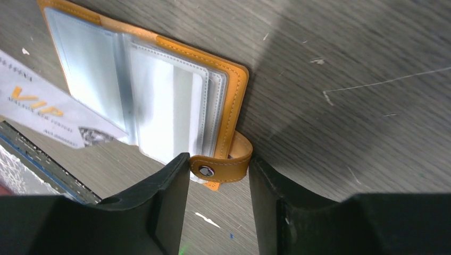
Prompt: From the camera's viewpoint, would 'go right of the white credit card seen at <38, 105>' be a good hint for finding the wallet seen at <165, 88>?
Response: yes

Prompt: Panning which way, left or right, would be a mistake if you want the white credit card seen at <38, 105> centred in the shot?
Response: right

